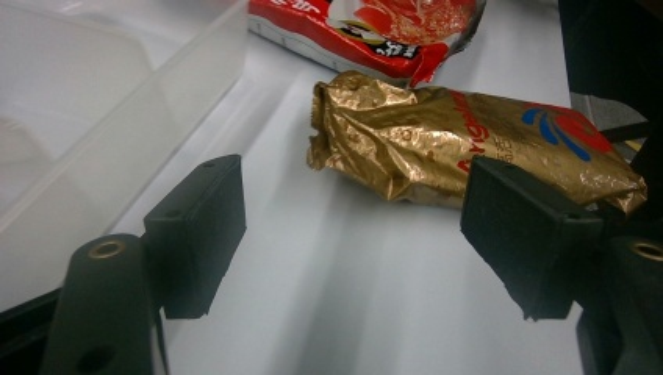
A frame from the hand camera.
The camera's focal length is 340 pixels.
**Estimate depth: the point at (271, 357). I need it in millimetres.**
127 mm

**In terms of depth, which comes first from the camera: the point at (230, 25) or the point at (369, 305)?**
the point at (369, 305)

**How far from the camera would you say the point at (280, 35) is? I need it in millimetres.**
221 mm

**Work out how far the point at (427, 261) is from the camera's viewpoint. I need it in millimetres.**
160 mm

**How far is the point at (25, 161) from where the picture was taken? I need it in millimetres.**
155 mm

